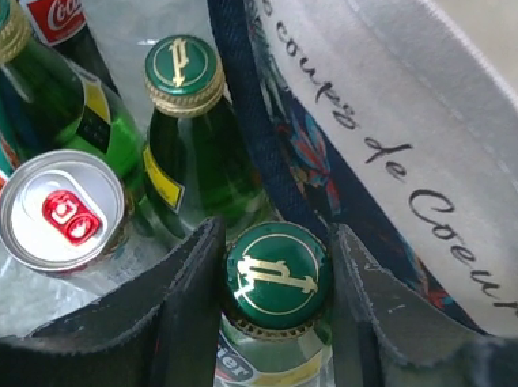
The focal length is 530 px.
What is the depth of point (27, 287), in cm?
33.2
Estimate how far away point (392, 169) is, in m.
0.177
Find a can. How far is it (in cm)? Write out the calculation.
Location: (63, 211)
Opposite edges: (1, 242), (119, 183)
Size in pixels = √((119 - 1)² + (242 - 183)²) = 132 px
Actual size ≈ 5.1 cm
Distance from the camera = focal length × actual size / size in pixels = 530 × 5.1 / 132 = 20.5 cm
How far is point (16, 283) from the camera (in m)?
0.332
